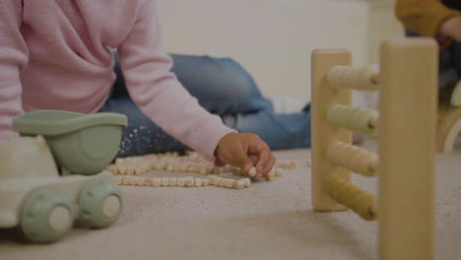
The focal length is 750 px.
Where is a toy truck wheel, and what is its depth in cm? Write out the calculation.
Location: (46, 216)
Edge pixels: (27, 238), (64, 195)
Size in the image = sqrt((64 - 27)**2 + (238 - 195)**2) = 57 px
True size ~ 6.5 cm
Depth = focal length * true size / size in the image = 750 * 6.5 / 57 = 85.5 cm
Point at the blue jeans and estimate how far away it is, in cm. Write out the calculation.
Location: (215, 98)
Edge pixels: (102, 106), (309, 110)
Size in the image = sqrt((309 - 102)**2 + (110 - 106)**2) = 207 px
True size ~ 42.0 cm
Depth = focal length * true size / size in the image = 750 * 42.0 / 207 = 152.2 cm
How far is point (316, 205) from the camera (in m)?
0.98
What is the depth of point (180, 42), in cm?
185.1
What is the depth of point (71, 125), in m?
0.87
